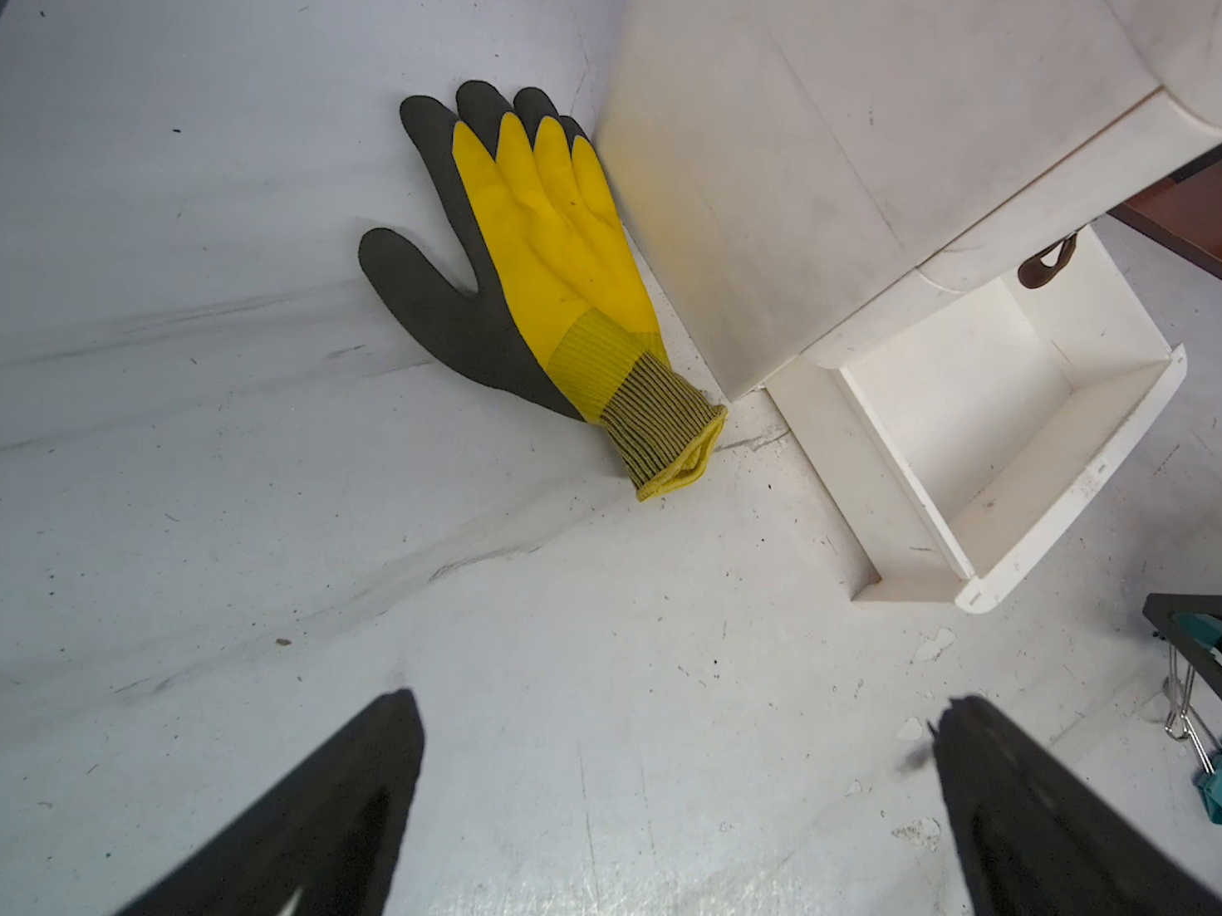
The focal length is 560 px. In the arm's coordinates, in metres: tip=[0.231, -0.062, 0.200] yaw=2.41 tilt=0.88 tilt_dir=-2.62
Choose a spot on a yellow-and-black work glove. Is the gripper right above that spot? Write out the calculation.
Yellow-and-black work glove: pixel (554, 336)
Going straight down, the gripper lands at: (549, 666)
Gap right in the image ~ -0.014 m
Gap up in the image ~ 0.142 m
Image right, in the arm's axes = (cos(yaw), sin(yaw)) = (cos(2.41), sin(2.41)) = (-0.744, 0.668)
Image up, in the arm's axes = (-sin(yaw), cos(yaw)) = (-0.668, -0.744)
Move = gap right * image right + gap up * image up = -0.014 * (-0.744, 0.668) + 0.142 * (-0.668, -0.744) = (-0.084, -0.115) m
Goal = tip + move = (0.231, -0.062) + (-0.084, -0.115) = (0.147, -0.177) m
Distance to move = sqrt((-0.084)**2 + (-0.115)**2) = 0.142 m
Lined up (within 0.02 m)? 0.142 >= 0.02, so no
